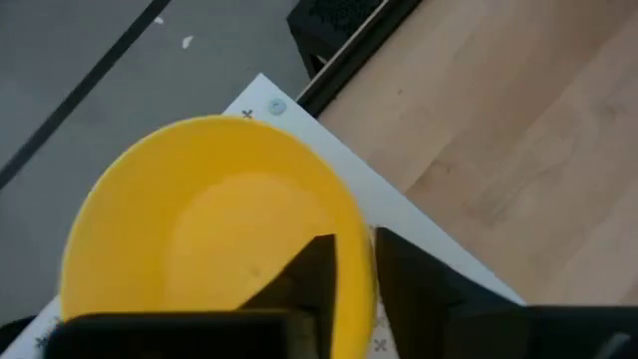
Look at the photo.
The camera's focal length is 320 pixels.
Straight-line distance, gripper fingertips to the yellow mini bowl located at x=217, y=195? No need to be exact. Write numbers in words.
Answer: Seven centimetres
